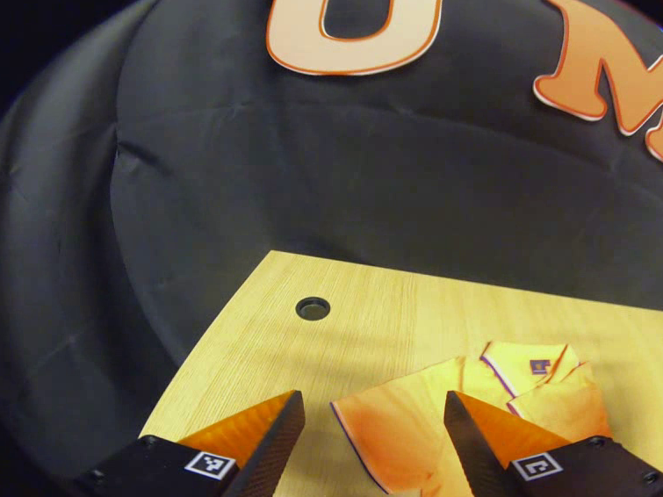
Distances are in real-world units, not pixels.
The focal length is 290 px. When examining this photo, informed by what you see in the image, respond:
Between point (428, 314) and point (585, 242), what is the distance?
1.113 feet

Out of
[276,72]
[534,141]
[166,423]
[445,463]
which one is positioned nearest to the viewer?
[445,463]

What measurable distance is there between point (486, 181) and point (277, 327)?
40.7cm

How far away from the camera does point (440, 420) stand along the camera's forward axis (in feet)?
0.820

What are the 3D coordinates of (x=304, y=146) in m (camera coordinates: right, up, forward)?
(-0.050, 0.193, 0.440)

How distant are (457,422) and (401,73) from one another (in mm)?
446

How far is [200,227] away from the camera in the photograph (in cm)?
51.1

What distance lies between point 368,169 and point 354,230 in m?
0.131

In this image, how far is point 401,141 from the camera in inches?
15.27

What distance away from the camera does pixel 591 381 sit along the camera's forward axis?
23.9 centimetres

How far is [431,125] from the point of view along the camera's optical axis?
0.356m

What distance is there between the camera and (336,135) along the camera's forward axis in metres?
0.415

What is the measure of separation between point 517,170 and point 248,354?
0.498m

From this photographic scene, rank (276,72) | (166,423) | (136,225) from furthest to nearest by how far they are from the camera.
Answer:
(136,225), (276,72), (166,423)

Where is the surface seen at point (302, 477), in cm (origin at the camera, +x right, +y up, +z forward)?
(-4.4, -26.0, 19.5)

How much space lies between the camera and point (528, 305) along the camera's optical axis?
0.421 meters

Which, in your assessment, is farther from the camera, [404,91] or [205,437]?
[404,91]

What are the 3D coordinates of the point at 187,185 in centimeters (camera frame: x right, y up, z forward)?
(-27.2, 13.7, 46.7)

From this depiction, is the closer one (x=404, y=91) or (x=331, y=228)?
(x=404, y=91)

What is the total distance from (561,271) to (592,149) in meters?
0.280

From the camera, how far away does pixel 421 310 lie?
425mm

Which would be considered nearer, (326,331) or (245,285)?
(326,331)

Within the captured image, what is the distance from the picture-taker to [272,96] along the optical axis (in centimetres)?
39.5
